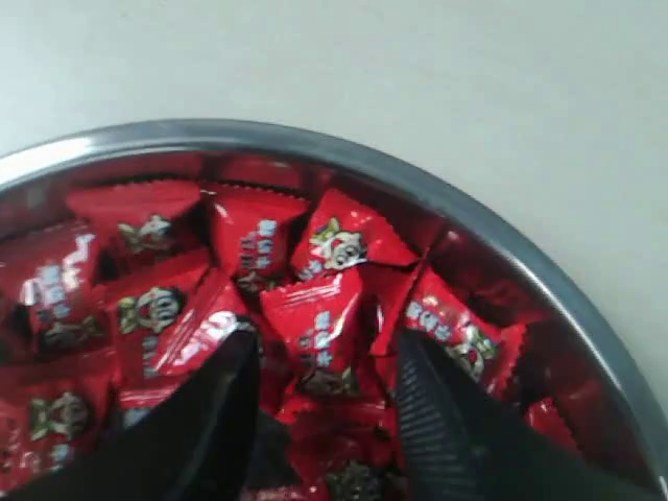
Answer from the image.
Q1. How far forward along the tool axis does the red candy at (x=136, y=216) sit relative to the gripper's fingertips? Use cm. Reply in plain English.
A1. The gripper's remaining advance to be level with the red candy at (x=136, y=216) is 2 cm.

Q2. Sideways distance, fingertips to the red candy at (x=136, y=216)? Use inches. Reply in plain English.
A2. The TCP must translate sideways to align with the red candy at (x=136, y=216), by 2 in left.

